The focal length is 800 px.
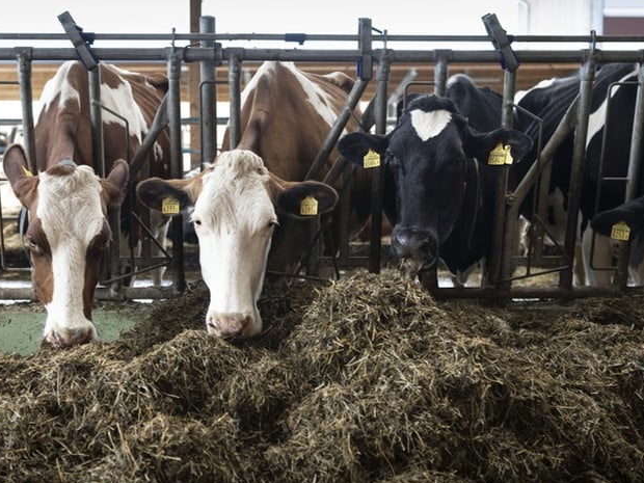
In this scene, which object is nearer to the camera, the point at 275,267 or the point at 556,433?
the point at 556,433

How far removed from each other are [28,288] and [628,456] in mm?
3774

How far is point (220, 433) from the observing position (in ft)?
9.13

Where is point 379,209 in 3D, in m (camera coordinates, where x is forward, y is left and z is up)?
(5.05, -0.36, 0.20)

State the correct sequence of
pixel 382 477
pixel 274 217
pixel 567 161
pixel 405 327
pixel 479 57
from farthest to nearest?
pixel 567 161
pixel 479 57
pixel 274 217
pixel 405 327
pixel 382 477

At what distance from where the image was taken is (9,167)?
4420 mm

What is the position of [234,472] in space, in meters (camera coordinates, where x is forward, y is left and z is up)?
(2.65, 0.29, -0.75)

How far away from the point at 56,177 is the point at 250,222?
1034 mm

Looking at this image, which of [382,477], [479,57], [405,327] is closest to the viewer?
[382,477]

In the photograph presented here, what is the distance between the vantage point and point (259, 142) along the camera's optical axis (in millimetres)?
4868

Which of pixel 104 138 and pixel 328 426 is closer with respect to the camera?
pixel 328 426

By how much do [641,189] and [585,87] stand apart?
79 centimetres

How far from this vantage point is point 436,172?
459 cm

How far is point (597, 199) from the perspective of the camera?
502 centimetres

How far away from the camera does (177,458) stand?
8.48ft

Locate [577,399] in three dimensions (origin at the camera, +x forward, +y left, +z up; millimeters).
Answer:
(3008, -961, -595)

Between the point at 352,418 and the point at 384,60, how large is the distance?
2709mm

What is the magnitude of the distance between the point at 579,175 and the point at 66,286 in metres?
3.05

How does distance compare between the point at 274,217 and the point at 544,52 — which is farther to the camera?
the point at 544,52

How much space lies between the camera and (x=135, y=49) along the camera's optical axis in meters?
4.82

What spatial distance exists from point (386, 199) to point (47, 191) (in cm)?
230

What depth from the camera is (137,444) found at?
2.64m

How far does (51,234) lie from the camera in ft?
13.2
